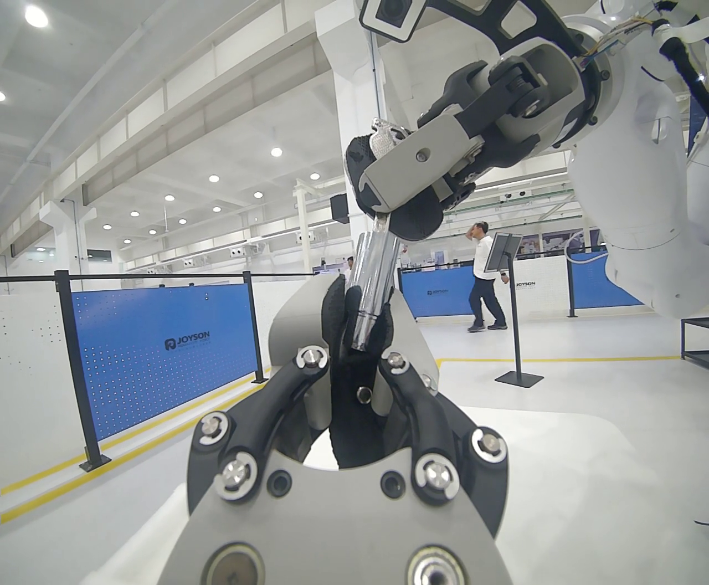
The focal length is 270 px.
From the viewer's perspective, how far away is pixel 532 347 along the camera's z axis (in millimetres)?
2967

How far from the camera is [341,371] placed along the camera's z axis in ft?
0.370

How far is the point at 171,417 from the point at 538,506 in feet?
8.345

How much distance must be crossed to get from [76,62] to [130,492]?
197.89 inches

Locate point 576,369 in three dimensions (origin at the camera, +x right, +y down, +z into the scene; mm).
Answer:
(2083, 630, 2215)

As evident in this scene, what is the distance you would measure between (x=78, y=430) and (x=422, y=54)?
5.356 meters

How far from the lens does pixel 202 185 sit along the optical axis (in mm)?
5458

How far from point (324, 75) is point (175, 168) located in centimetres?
347.5

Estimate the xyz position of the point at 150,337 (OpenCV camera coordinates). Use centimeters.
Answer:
(-139.5, 29.9, 191.9)

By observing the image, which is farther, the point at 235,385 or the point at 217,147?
the point at 217,147

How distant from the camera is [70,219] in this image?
5229 millimetres

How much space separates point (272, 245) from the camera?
587.6cm

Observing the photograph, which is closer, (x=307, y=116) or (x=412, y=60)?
(x=412, y=60)

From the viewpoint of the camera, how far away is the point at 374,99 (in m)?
3.071

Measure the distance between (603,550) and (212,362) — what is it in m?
2.593

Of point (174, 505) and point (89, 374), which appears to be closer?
point (174, 505)

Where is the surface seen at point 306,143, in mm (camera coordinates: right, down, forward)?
(-600, -2780, 4722)

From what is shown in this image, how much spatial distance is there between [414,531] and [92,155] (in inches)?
272.82

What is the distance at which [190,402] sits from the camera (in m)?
2.186

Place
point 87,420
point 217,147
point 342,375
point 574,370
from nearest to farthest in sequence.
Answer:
1. point 342,375
2. point 87,420
3. point 574,370
4. point 217,147

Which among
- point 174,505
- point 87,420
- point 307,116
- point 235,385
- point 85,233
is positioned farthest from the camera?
point 85,233

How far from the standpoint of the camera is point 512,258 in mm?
2136

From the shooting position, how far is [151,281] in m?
2.516
